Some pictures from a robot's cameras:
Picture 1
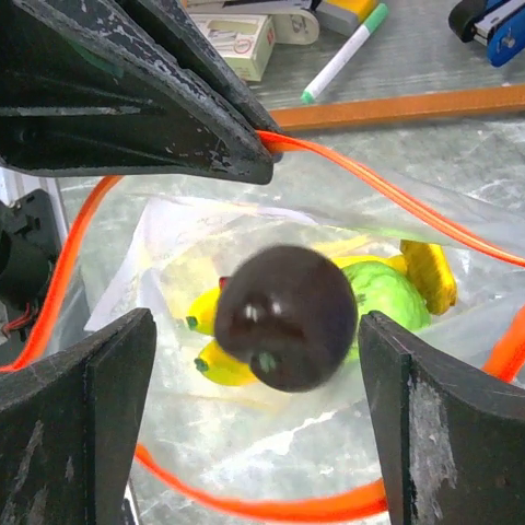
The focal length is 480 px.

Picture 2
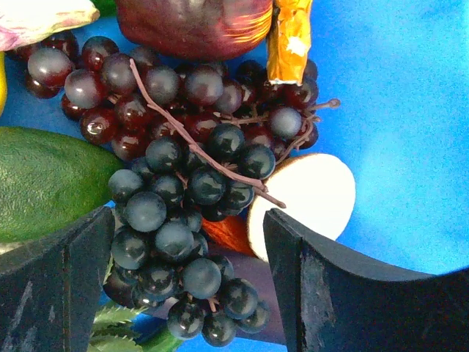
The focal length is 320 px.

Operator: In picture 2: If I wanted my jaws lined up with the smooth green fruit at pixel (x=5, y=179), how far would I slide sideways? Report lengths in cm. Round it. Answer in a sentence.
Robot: The left/right gap between the gripper fingers and the smooth green fruit at pixel (x=5, y=179) measures 8 centimetres left.
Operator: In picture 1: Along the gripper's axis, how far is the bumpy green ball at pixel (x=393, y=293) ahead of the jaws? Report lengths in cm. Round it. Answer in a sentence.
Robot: Ignoring sideways offset, the bumpy green ball at pixel (x=393, y=293) is ahead of the fingertips along the gripper's pointing direction by 8 centimetres.
